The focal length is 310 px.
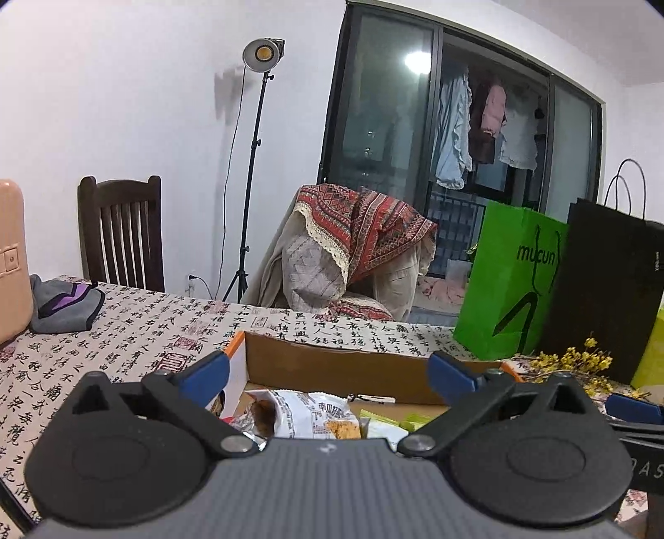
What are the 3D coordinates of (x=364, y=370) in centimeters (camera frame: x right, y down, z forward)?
(3.7, 11.7, 34.7)

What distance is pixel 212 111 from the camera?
139.5 centimetres

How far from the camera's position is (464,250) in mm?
3547

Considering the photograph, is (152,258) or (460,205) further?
(460,205)

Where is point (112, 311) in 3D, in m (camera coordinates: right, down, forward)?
(-0.387, 0.073, 0.448)

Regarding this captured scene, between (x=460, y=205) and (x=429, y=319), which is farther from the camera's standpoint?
(x=460, y=205)

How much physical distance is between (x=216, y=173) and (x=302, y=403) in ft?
5.457

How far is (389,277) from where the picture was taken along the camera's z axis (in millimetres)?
1179

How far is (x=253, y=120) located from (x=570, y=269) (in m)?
1.571

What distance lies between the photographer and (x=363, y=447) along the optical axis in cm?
5.8

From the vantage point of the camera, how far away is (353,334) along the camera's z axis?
0.535m

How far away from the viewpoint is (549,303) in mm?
499

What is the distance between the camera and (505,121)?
2.383 metres

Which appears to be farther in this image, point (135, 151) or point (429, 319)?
point (429, 319)

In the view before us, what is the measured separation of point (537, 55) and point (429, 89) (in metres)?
1.067

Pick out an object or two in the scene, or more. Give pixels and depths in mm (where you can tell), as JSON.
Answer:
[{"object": "white biscuit packet", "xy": [307, 414], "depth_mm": 209}, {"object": "wooden chair", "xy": [118, 233], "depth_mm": 766}, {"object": "pink case", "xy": [11, 256]}, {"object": "grey cloth", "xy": [65, 304], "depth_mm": 389}, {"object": "open cardboard box", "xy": [332, 365], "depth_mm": 346}]

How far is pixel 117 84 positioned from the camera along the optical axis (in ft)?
2.012

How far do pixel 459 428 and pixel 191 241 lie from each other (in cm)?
158.9
